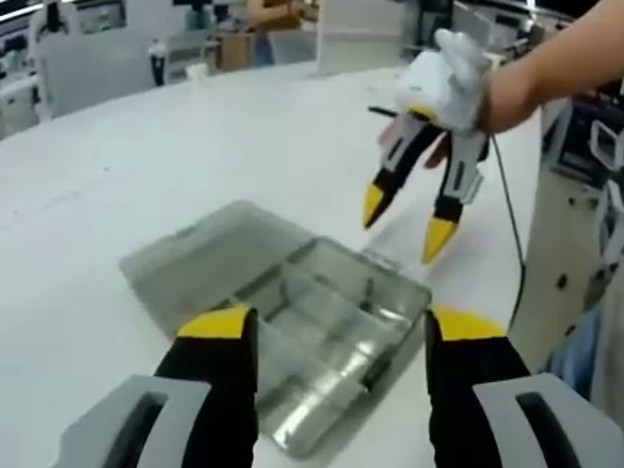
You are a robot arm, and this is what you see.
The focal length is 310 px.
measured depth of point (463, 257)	32.9 cm.
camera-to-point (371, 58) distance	130.9 cm.
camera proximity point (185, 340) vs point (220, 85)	Point (185, 340).
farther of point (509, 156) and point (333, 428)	Point (509, 156).
